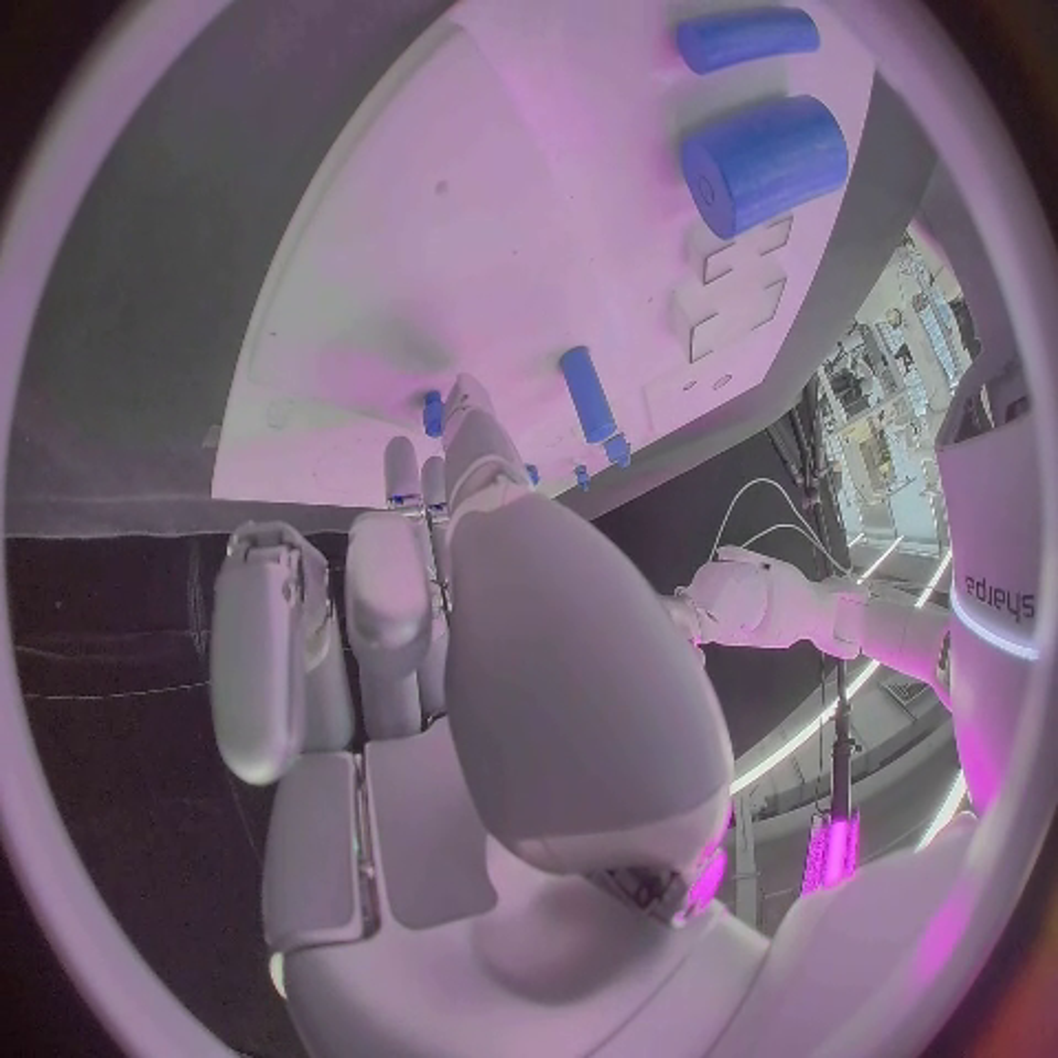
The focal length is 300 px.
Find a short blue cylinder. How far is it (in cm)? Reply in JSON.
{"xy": [589, 397], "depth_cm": 13.6}
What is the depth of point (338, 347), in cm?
9.9
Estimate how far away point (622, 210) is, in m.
0.085
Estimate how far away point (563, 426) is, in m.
0.238
